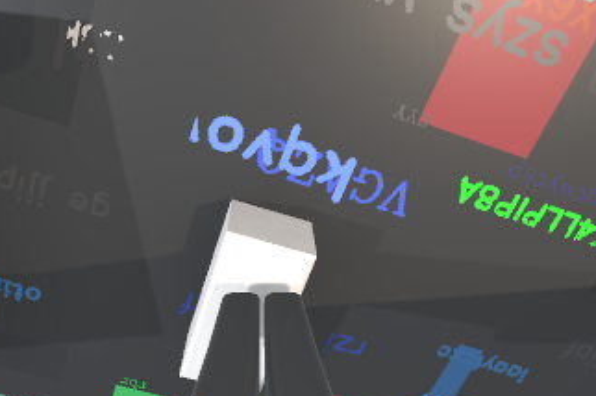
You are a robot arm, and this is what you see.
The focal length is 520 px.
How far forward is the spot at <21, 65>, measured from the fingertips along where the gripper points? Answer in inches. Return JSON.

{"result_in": 1.1}

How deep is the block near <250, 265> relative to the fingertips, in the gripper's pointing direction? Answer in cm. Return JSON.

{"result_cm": 0.6}

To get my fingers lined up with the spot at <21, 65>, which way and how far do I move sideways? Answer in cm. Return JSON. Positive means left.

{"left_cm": 6.2}

